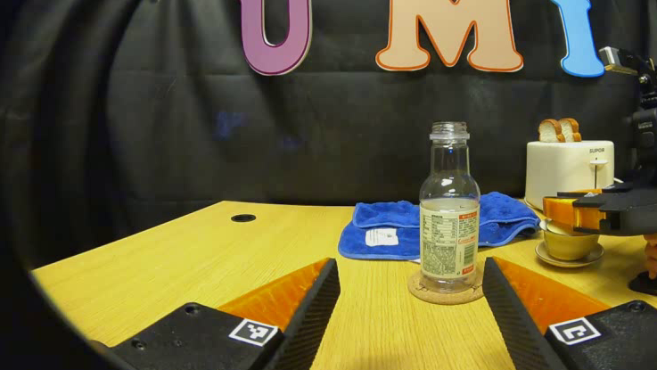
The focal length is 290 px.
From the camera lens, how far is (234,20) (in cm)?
61.0

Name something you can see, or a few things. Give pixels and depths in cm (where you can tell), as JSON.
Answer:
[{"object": "water bottle", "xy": [449, 216]}, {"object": "teacup", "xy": [565, 245], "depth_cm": 24.7}]

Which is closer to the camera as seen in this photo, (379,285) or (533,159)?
(379,285)

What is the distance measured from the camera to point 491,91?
518 millimetres

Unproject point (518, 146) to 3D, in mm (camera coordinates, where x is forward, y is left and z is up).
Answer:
(541, -431, 89)

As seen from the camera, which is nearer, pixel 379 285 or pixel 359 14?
pixel 379 285

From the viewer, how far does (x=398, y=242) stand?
1.415ft

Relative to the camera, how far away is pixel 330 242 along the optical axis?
47.6 centimetres

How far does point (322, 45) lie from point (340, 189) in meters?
0.383

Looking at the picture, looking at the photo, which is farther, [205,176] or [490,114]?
[205,176]

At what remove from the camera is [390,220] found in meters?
0.512

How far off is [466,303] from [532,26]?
0.680 m

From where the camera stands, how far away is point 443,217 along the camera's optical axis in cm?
25.3

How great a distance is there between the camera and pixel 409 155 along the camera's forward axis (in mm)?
613

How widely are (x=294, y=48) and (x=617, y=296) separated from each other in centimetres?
71.4

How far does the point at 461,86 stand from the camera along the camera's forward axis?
0.532 metres

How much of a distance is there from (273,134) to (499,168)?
0.547 meters

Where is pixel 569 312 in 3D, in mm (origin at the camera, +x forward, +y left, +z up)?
(70, -83, -63)
